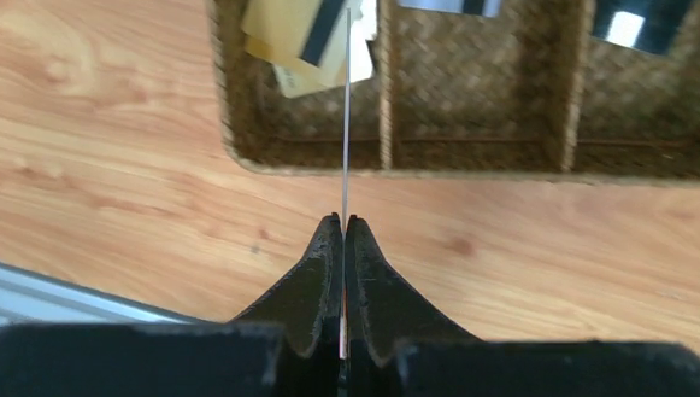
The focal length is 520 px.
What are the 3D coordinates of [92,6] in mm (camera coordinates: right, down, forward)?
(-156, -116, 307)

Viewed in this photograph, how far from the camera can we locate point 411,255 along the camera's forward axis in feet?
1.124

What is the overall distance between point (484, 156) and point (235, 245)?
183mm

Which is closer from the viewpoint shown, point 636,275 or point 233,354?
point 233,354

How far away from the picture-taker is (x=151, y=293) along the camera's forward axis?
15.56 inches

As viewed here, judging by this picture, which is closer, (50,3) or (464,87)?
(464,87)

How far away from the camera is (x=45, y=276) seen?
40.9cm

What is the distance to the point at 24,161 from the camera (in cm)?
36.3

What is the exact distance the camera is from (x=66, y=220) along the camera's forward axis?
14.91 inches

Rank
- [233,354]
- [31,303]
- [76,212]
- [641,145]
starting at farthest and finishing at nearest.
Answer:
[31,303] → [76,212] → [641,145] → [233,354]

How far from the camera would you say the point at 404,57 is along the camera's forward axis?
11.34 inches

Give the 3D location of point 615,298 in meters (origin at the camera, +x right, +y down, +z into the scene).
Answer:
(0.167, 0.063, 0.331)

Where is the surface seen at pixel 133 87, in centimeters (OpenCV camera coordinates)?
(-13.7, -7.0, 32.5)

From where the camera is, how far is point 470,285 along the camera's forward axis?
34.5cm

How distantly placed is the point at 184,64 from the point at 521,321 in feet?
0.890

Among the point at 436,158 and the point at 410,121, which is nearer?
the point at 436,158

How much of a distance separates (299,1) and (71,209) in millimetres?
230

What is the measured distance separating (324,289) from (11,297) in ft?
1.402

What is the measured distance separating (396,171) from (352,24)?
8.6cm

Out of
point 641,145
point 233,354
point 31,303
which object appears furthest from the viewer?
point 31,303

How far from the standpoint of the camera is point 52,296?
1.353 feet

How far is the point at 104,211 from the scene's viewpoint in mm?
370

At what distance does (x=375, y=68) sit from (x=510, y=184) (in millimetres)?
106
